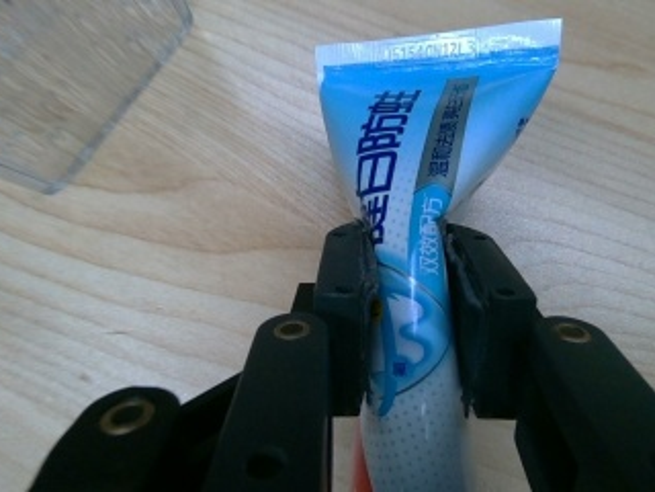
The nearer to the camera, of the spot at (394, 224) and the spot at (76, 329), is the spot at (394, 224).
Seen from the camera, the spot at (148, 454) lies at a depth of 0.053 meters.
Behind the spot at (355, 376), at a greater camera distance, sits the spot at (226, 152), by 0.071 meters.
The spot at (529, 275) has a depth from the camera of 0.129 meters.
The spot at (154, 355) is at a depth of 0.138 meters.
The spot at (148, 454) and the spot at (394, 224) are 0.056 meters apart.
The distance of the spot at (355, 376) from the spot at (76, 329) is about 0.104 meters.
